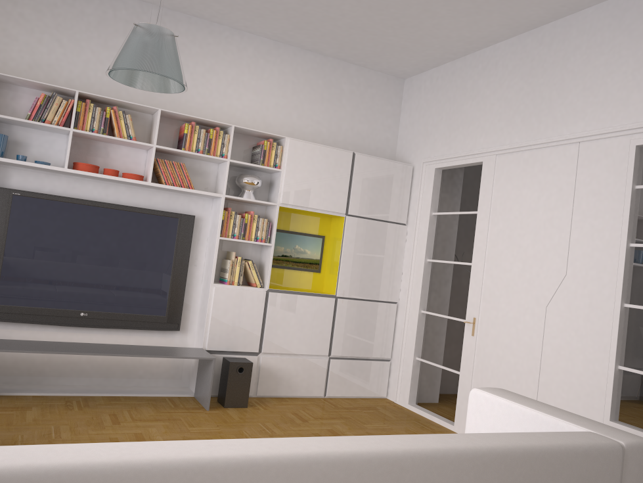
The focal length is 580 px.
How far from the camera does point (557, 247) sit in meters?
4.40

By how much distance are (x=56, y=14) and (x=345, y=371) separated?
423cm

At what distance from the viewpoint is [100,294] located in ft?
16.6

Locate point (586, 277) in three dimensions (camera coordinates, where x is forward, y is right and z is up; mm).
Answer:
(4141, 1880, -256)

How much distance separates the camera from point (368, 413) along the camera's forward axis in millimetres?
5428

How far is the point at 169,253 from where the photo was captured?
5.30 metres

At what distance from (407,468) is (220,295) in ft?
12.7

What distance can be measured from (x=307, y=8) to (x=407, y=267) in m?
2.73

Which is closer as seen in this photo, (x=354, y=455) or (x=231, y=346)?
(x=354, y=455)

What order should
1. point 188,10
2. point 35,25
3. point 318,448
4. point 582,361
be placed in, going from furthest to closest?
point 188,10 → point 35,25 → point 582,361 → point 318,448

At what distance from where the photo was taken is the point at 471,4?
4.59 metres

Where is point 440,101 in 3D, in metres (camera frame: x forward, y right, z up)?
(5.94, 1.22, 1.43)

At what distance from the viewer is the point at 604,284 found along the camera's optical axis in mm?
4006

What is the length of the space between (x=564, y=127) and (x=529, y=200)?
62 cm

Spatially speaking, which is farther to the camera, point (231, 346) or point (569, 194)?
point (231, 346)

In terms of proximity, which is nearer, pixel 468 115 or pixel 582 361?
pixel 582 361

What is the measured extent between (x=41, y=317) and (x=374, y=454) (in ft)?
13.5

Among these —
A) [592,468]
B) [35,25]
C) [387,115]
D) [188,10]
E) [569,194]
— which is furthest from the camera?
[387,115]

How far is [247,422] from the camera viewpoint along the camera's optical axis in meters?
4.66

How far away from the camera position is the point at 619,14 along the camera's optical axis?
4.16 metres

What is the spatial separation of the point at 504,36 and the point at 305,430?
3757 mm

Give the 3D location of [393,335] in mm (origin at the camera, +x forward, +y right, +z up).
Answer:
(6164, 761, -989)

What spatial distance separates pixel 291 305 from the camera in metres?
5.61
